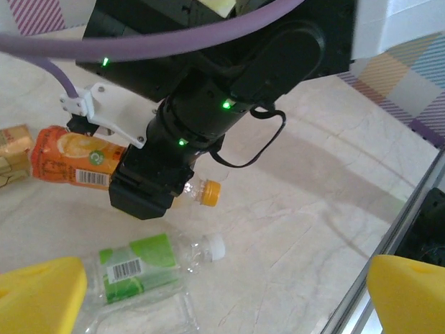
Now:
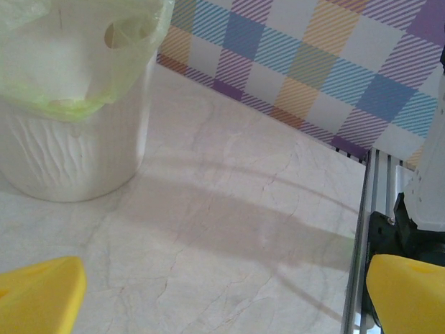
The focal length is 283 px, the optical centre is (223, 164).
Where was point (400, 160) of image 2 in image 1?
out of view
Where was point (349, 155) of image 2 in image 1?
[424, 138]
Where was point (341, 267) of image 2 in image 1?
[385, 218]
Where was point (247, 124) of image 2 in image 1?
[327, 85]
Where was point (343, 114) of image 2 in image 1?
[430, 97]
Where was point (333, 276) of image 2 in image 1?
[374, 221]
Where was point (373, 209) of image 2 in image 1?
[434, 186]
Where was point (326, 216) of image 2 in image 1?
[383, 176]
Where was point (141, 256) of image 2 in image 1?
hidden
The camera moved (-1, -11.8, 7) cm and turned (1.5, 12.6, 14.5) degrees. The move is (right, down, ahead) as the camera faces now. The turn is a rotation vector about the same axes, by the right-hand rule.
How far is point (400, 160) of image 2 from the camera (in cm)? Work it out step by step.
In image 1: out of view, so can't triangulate
Estimated depth ≈ 68.3 cm
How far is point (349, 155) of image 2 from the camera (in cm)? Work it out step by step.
In image 1: (424, 138)
Lens distortion: small
Without the rotation = (424, 138) rotated by (-1.5, -12.6, -14.5) degrees = (332, 111)
Disparity in y = 111 - 155 = -44 px
Pixels from centre = 111 - 164 = -53 px
Depth = (focal length · move down - pixels from centre · move ahead) / disparity = (283 · (-11.8) - (-53) · 7) / (-44) = (-3339.4 - (-371)) / (-44) = -2968.4 / (-44) = 67.5 cm
